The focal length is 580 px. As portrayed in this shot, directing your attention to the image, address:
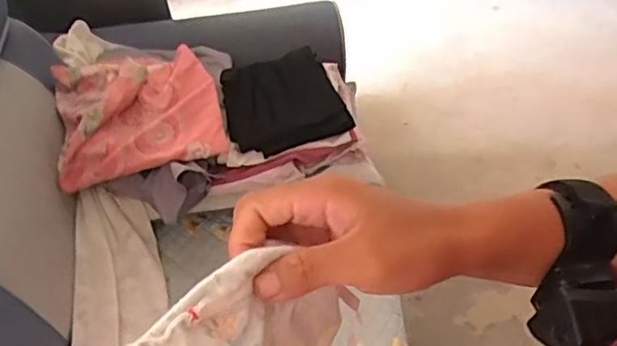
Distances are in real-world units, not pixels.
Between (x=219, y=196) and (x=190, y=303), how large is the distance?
81.5 cm

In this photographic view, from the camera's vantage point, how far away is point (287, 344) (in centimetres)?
30.5

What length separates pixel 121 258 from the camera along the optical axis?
3.503 ft

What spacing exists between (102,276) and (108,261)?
2.8cm

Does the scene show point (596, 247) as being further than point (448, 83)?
No

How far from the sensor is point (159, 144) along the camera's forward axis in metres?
1.047

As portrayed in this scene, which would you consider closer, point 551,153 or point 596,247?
point 596,247

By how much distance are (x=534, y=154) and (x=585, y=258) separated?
142.9 centimetres

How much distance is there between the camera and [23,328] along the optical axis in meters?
0.868

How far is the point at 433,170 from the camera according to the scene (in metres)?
1.729

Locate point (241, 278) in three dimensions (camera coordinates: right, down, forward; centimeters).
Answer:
(-3.1, 4.9, 26.7)

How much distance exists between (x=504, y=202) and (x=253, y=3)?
2050 millimetres

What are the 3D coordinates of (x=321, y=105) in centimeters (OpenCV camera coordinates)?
(2.4, -13.1, 111.9)

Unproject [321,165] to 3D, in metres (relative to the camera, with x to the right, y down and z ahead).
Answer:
(0.025, -0.015, 1.102)

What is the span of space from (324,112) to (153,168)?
1.095ft

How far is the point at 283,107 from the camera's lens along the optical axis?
1.121m

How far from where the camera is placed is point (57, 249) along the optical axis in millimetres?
1008

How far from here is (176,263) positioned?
44.02 inches

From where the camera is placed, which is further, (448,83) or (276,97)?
(448,83)

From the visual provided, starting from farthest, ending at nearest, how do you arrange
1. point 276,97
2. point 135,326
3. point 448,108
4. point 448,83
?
1. point 448,83
2. point 448,108
3. point 276,97
4. point 135,326

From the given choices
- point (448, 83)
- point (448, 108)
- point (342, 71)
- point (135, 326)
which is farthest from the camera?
point (448, 83)

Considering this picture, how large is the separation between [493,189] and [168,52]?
3.226ft

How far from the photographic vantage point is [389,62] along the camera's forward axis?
2.036m
